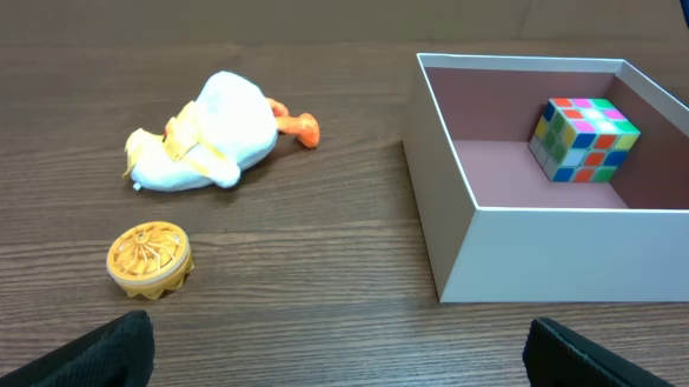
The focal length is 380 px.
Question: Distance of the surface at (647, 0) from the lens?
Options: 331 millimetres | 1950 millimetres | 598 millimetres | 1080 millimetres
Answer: 598 millimetres

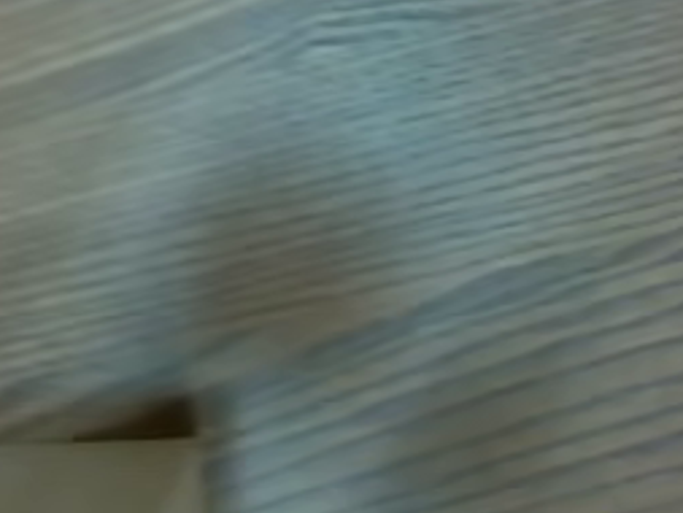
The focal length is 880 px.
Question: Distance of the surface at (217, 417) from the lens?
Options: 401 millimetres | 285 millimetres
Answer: 285 millimetres

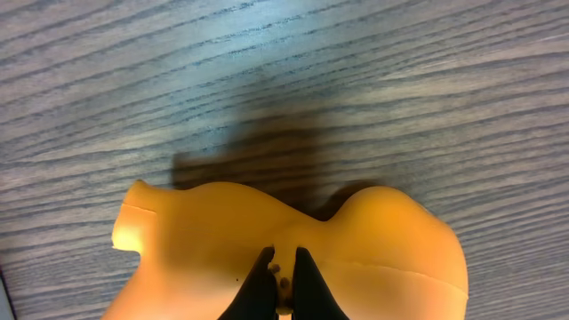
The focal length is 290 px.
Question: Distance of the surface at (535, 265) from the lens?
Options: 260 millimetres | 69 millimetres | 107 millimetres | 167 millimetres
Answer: 167 millimetres

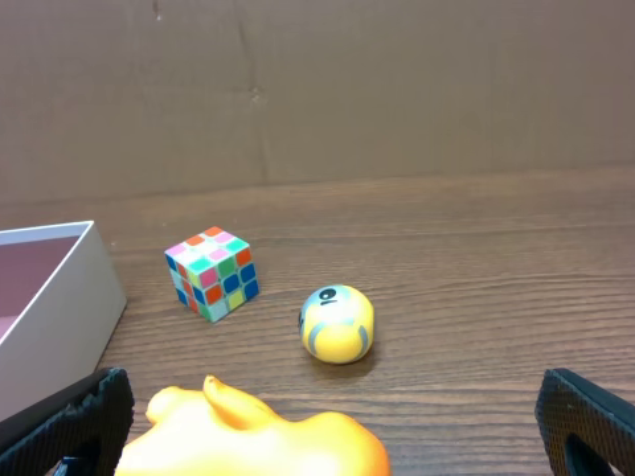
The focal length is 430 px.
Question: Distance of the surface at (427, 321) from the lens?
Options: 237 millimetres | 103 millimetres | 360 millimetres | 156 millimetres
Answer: 360 millimetres

